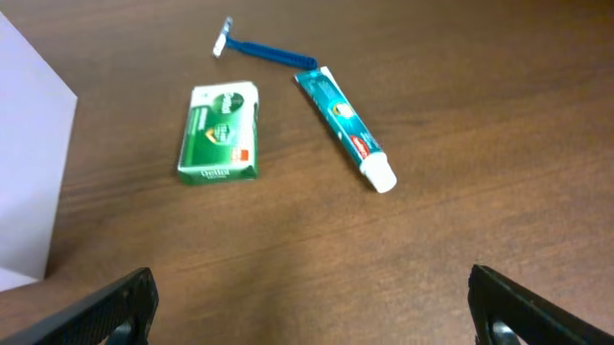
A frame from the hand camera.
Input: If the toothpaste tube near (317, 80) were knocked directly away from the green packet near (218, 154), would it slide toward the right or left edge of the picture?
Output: right
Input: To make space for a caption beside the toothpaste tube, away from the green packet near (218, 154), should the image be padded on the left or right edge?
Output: right
